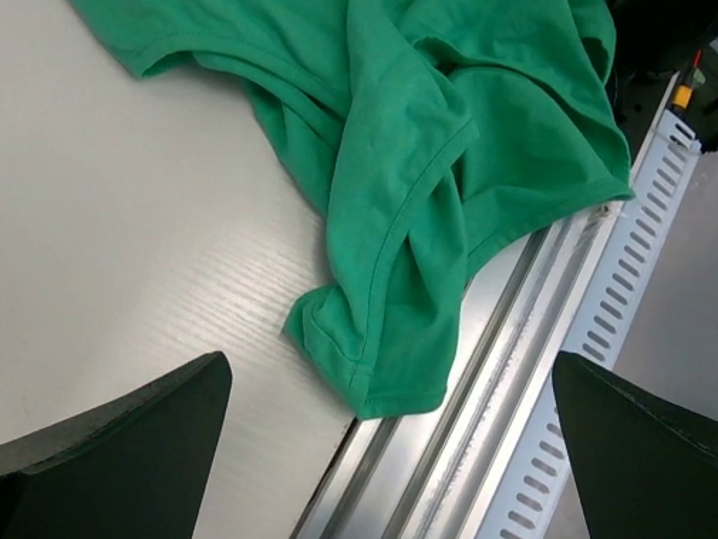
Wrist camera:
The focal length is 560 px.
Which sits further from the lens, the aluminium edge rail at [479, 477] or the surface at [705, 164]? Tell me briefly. the surface at [705, 164]
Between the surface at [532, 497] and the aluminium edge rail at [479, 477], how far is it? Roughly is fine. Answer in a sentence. It's about 0.04 meters.
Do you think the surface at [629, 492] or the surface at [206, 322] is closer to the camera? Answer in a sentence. The surface at [629, 492] is nearer.
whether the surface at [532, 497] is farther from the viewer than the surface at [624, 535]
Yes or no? Yes
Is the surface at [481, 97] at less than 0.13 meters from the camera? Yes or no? No
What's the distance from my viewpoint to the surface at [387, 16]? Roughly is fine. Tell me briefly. Around 0.30 meters.
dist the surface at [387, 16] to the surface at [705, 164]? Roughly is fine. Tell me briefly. About 0.26 meters apart.
